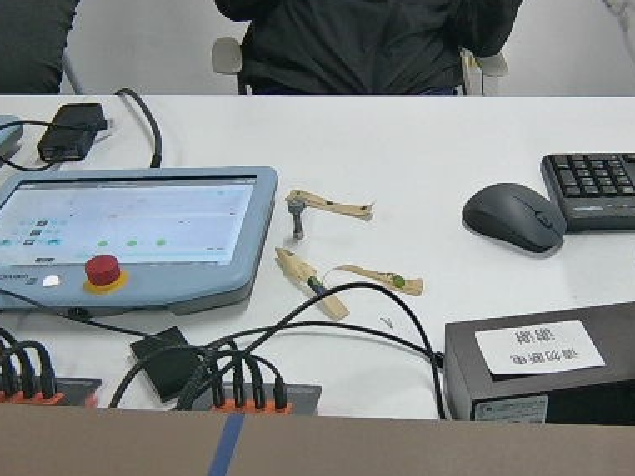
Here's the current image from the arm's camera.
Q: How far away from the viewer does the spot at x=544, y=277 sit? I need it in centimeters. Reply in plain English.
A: Roughly 70.1 cm.
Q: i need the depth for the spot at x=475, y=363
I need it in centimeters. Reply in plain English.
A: Approximately 52.0 cm.
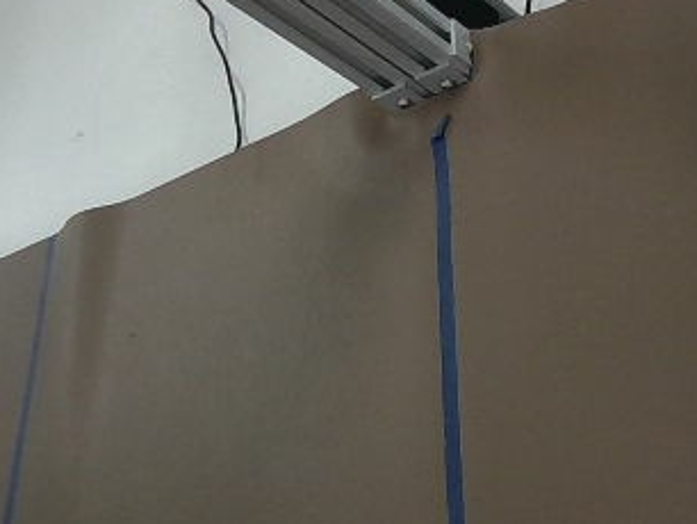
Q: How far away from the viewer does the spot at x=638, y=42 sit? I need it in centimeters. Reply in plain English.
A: Roughly 54.3 cm.
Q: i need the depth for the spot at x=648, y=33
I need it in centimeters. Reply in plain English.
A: Approximately 54.1 cm.
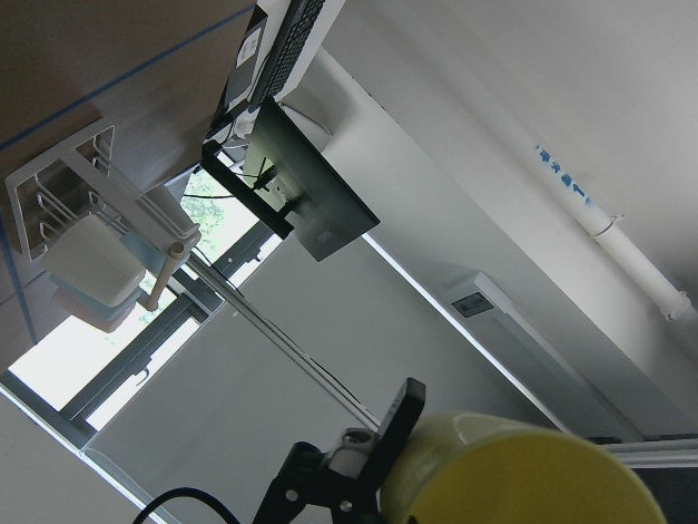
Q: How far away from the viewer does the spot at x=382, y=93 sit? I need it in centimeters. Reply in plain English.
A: Roughly 232.8 cm.
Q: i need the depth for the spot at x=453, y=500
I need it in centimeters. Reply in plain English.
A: Approximately 23.8 cm.
